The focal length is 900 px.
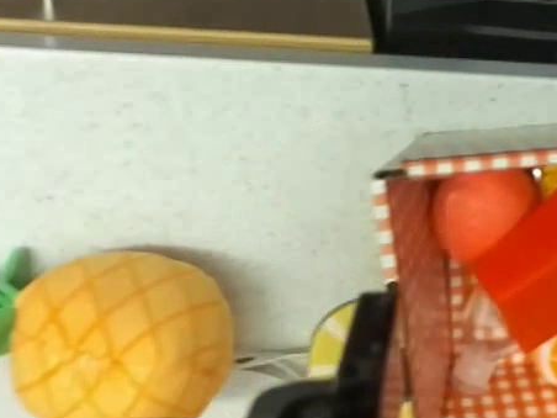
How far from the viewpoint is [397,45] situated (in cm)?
47.0

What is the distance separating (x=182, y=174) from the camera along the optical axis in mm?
446

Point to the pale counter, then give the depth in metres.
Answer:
(226, 123), 0.435 metres

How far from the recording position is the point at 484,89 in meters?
0.42

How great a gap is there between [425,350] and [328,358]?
0.07 metres

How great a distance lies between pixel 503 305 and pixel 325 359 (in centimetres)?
8.2

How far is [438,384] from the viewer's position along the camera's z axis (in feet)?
1.41

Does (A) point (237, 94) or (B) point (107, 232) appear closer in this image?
(A) point (237, 94)

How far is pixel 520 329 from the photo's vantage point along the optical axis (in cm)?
39.8

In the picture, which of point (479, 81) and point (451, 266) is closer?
point (479, 81)

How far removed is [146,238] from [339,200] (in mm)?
95

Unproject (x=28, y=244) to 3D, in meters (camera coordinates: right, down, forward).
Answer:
(-0.115, 0.017, 0.465)

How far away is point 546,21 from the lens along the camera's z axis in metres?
0.46

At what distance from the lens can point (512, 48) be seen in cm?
46.7

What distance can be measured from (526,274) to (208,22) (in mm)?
209

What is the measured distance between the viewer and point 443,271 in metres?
0.44

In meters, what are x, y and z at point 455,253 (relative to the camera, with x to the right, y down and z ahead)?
(0.078, 0.020, 0.396)

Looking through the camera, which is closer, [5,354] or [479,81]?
[479,81]
